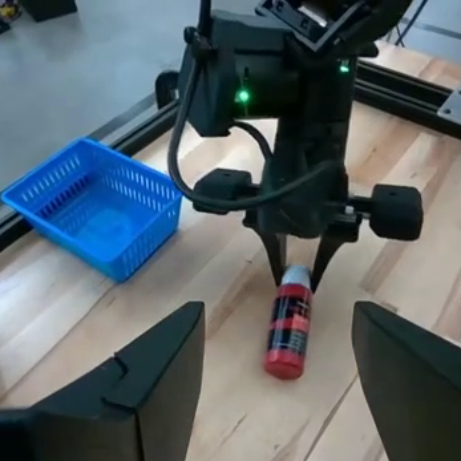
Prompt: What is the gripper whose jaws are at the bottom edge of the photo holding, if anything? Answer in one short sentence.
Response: It isn't holding anything; its jaws are open.

Prompt: Could you tell me the width of the red paint bottle @ (290, 334)? Tell me briefly.
Response: I'd put it at 0.032 meters.

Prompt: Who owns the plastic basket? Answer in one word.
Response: Unknown

Prompt: The red paint bottle @ (290, 334): how long? Tell me briefly.
Response: Around 0.100 meters long.

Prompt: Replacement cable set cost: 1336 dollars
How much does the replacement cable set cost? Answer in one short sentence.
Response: The replacement cable set costs 1336 dollars.

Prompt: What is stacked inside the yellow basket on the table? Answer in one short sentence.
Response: The basket is blue, not yellow, and it looks empty.

